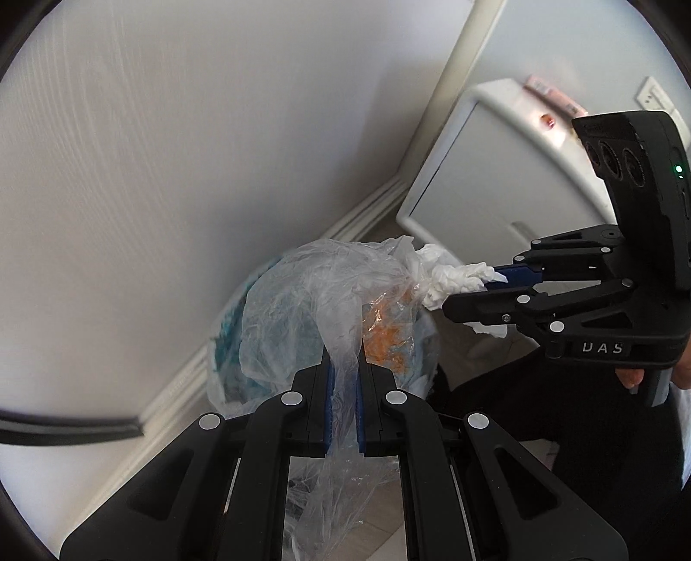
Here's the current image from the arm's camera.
Give me the range from the camera to the point at <276, 137>. Use a full sentence.
From the lens, the point at <276, 137> is about 9.7 inches away.
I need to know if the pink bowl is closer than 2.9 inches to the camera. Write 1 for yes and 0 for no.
I can't tell, because I don't see any pink bowl.
Guess how far the tissue is from the lens. Use a full sentence.
Looking through the camera, the tissue is about 5.7 inches away.
